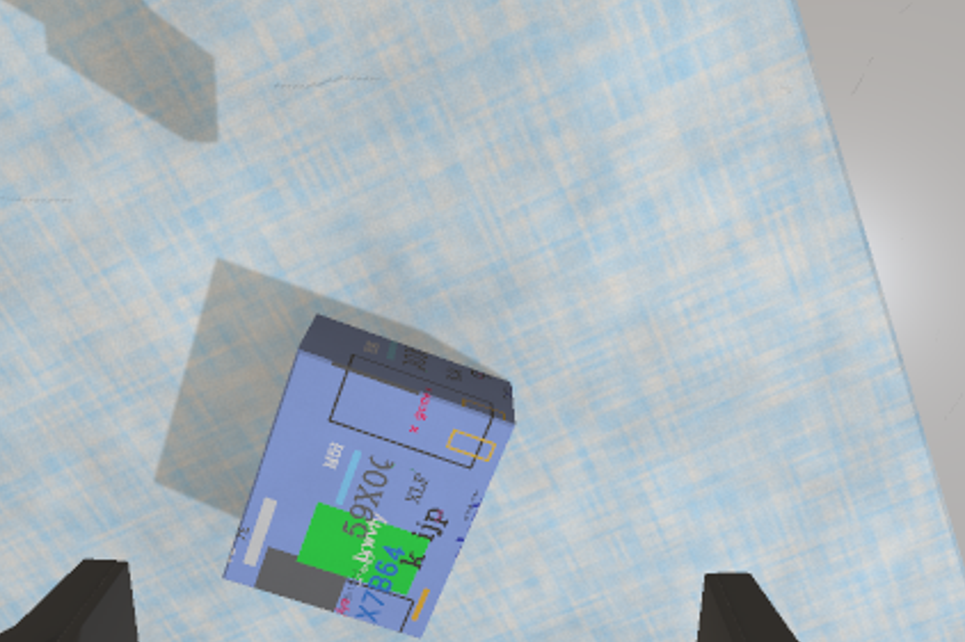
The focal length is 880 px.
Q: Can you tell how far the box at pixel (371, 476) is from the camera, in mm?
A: Close to 237 millimeters.
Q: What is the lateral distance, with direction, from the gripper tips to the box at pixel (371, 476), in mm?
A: Roughly 20 millimeters left for the box at pixel (371, 476).
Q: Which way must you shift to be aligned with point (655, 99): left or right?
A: My answer: right.
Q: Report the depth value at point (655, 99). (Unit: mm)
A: The camera is 231 millimeters from point (655, 99).
